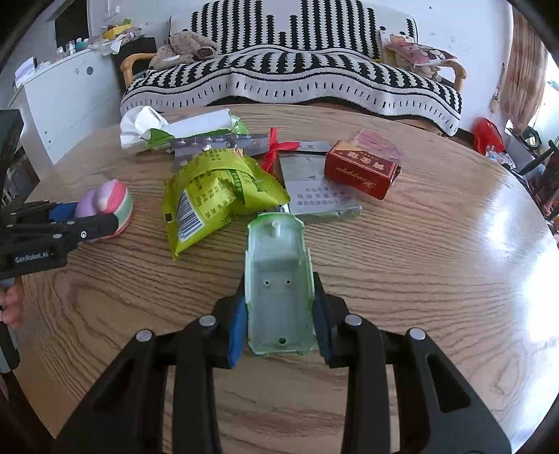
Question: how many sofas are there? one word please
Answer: one

Question: Distance to the point near (275, 148) exceeds distance to the yellow-green snack wrapper near (216, 195) by how much? Round it.
Answer: roughly 0.06 metres

Question: Measured from the camera, is the sofa near (289, 80) farther than the point at (118, 241)?
Answer: yes

Question: The yellow-green snack wrapper near (216, 195) from the red cigarette box near (362, 169), distance? Round it.
Answer: roughly 0.11 metres

Question: Report the point-to-point distance between the sofa near (289, 80) and the point near (251, 144). Round it.
Answer: roughly 0.66 metres

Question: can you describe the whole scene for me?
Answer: a wooden table has a small pile of stuff on it, including a shiny yellow-green packet, a little red box and some silvery and red items, with a pale green object in front. black gripper parts reach in from the bottom and the left, and the left one is by a round purple thing. behind the table there's a sofa with a black and white pattern.

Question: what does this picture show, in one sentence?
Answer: it shows robot grippers at a wooden table with a jumble of packets and small items on it, in a room with a patterned sofa.

